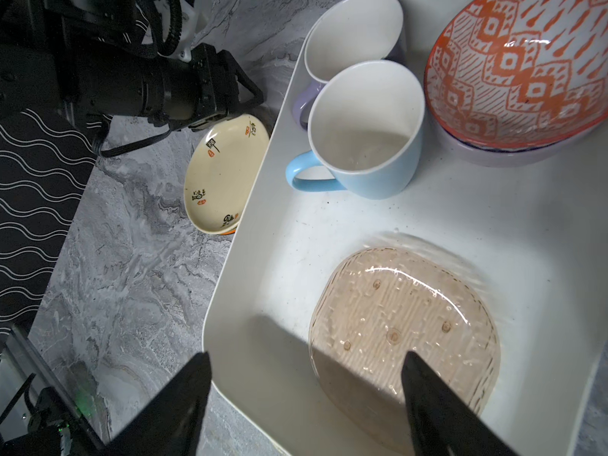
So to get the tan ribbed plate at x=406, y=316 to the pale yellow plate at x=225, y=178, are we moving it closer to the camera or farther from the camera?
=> farther
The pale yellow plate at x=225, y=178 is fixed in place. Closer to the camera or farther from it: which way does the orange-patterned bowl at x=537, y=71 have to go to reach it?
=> farther
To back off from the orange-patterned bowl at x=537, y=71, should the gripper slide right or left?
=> left
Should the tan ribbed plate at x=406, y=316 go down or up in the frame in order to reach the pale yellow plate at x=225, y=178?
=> up
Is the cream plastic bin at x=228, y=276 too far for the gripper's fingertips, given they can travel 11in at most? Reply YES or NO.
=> NO
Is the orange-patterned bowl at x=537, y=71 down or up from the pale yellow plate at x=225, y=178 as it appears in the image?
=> up
